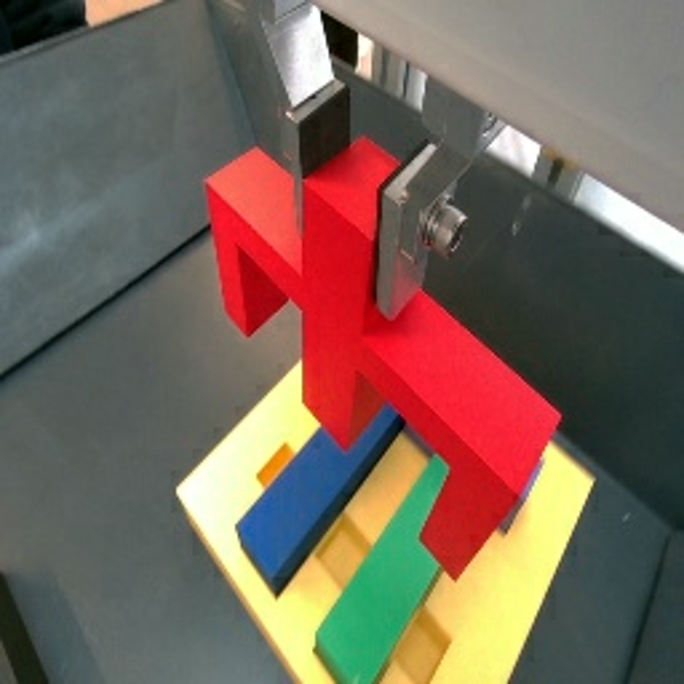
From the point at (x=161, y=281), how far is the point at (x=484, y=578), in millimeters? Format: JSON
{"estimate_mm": 408}
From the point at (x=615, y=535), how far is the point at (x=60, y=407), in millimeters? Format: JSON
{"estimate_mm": 521}
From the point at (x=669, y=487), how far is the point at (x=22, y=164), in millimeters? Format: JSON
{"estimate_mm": 663}
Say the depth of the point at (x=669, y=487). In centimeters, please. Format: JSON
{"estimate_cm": 35.4}
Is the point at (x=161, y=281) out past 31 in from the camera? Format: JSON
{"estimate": false}
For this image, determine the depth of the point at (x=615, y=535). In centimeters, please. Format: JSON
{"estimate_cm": 36.0}
